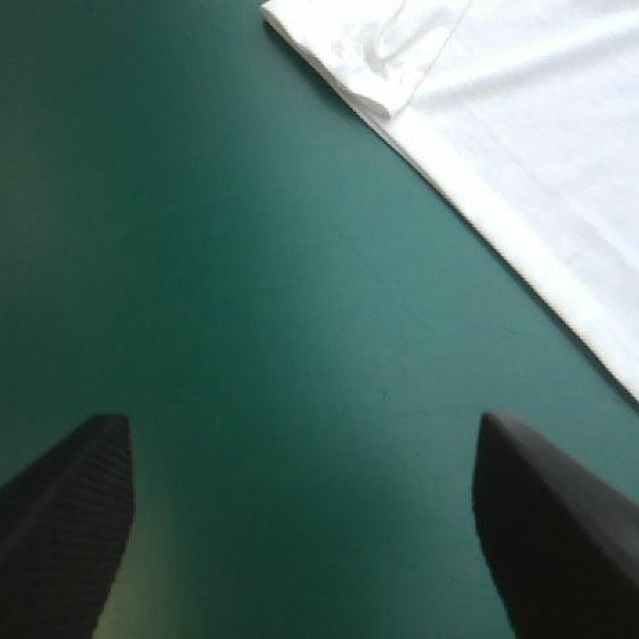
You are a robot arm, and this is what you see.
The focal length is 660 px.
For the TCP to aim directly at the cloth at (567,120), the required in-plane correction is 14.7 cm right and 2.8 cm up.
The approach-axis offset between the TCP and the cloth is 27.1 cm.
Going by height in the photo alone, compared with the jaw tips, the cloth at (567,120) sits higher.
